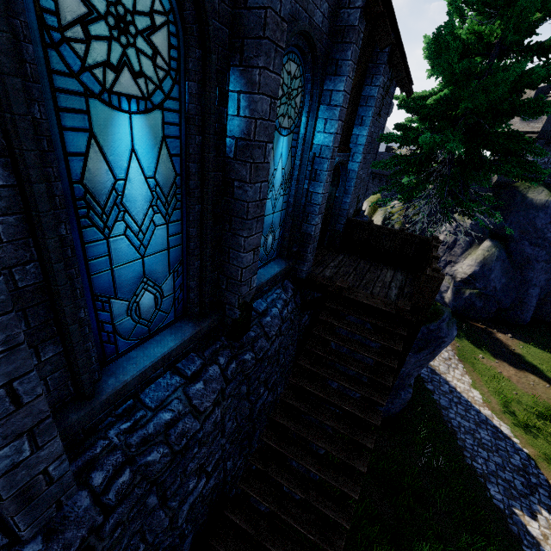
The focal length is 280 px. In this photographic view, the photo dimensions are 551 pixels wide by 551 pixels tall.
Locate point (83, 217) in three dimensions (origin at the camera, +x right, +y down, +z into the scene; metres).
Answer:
(-1.62, -0.49, 2.33)

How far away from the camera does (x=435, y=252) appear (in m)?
7.08

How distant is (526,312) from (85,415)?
29887 millimetres

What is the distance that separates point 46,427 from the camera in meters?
2.11

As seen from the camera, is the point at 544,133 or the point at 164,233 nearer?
the point at 164,233

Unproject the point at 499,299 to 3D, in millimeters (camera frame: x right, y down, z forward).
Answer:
(17986, 1899, 22094)

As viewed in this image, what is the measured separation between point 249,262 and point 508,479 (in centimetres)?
1508

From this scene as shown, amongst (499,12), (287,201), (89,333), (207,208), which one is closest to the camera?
(89,333)

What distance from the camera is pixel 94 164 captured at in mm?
2266

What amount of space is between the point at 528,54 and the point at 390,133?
386 cm

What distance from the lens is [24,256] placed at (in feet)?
6.52

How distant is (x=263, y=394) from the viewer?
234 inches

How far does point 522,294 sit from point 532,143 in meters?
18.4

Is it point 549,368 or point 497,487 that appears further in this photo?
point 549,368

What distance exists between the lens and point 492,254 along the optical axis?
2219 cm

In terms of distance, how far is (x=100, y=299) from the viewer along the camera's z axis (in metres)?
2.71

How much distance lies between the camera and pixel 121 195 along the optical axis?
2562 mm

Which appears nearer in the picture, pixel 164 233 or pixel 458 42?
pixel 164 233

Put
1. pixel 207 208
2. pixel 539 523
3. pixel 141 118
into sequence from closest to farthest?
pixel 141 118, pixel 207 208, pixel 539 523

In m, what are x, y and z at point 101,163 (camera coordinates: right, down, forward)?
(-1.46, -0.94, 2.31)

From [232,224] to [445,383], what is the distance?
1716cm

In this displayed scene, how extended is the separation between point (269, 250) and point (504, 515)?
1343 cm

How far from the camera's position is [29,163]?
1.75 meters
